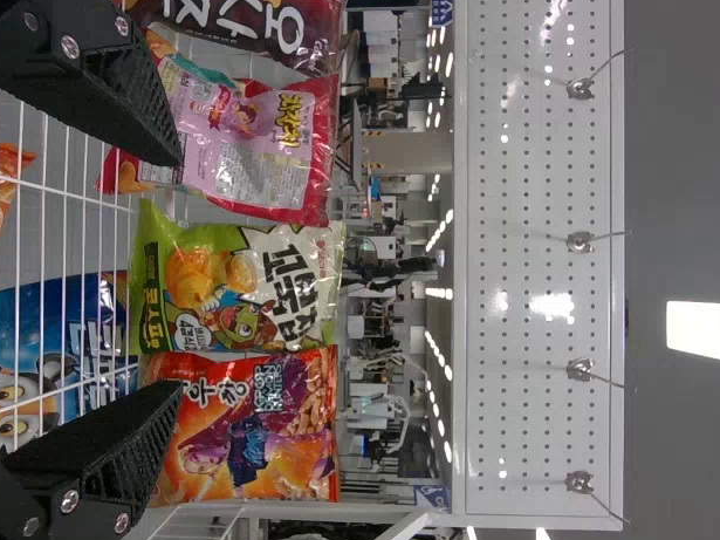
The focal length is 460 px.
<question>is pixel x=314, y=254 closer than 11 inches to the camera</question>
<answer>nope</answer>
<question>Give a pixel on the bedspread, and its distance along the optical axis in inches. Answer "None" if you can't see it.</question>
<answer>None</answer>
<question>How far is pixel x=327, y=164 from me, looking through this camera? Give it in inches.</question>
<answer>around 20.7 inches</answer>
